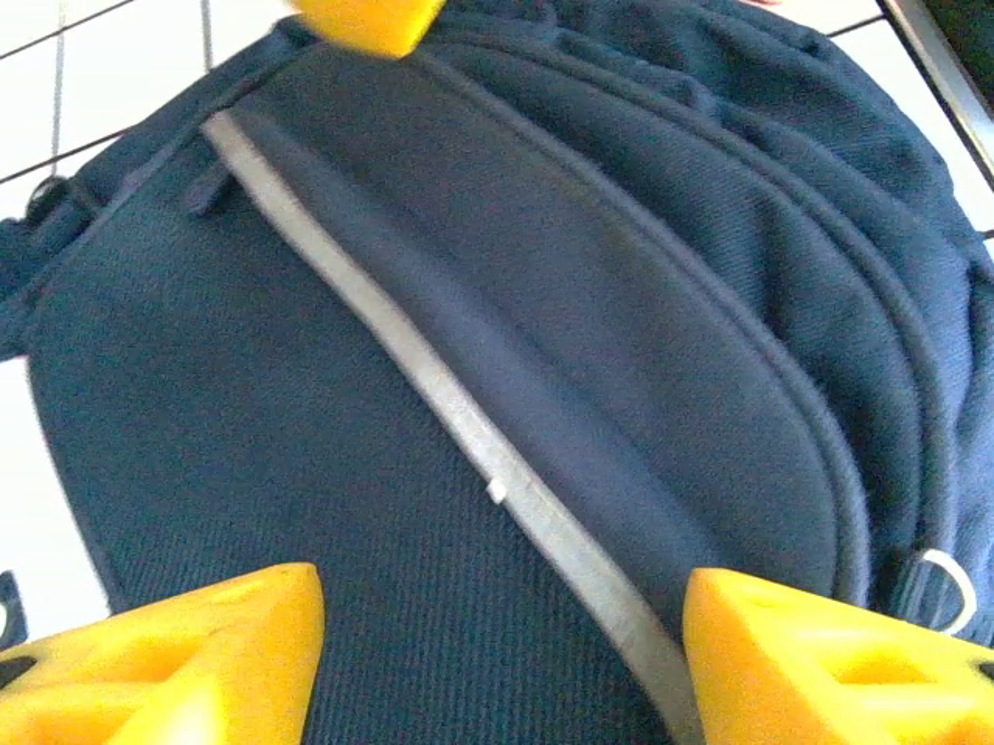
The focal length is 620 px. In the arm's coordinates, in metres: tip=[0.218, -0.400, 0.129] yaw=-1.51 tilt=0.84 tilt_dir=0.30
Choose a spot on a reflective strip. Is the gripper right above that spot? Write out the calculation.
Reflective strip: pixel (466, 427)
Going straight down, the gripper lands at: (542, 599)
Offset right in the picture ≈ -0.015 m
Offset up in the picture ≈ 0.035 m
Picture right, in the arm's axes = (cos(yaw), sin(yaw)) = (cos(-1.51), sin(-1.51)) = (0.061, -0.998)
Picture up, in the arm's axes = (-sin(yaw), cos(yaw)) = (0.998, 0.061)
Move = offset right * picture right + offset up * picture up = -0.015 * (0.061, -0.998) + 0.035 * (0.998, 0.061) = (0.034, 0.017) m
Goal = tip + move = (0.218, -0.400) + (0.034, 0.017) = (0.252, -0.383) m
Length of the move = sqrt(0.034^2 + 0.017^2) = 0.038 m
Lined up (within 0.02 m)? 0.038 >= 0.02, so no
